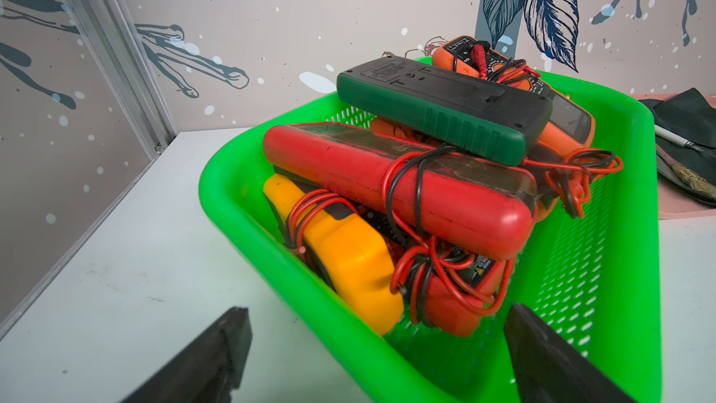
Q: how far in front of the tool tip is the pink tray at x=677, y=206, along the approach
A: 17.9 cm from the fingertips.
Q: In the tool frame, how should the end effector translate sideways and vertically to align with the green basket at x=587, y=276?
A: Go 11.5 cm right and 3.1 cm down.
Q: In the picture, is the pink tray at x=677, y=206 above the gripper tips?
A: Yes.
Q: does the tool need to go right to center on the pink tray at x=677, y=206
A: Yes.
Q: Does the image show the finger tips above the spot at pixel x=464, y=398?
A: Yes.
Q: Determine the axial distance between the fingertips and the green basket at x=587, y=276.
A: Approx. 4.4 cm.
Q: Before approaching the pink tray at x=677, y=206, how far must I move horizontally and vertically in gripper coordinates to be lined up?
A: It's 32.6 cm right and 8.3 cm down in the gripper's frame.
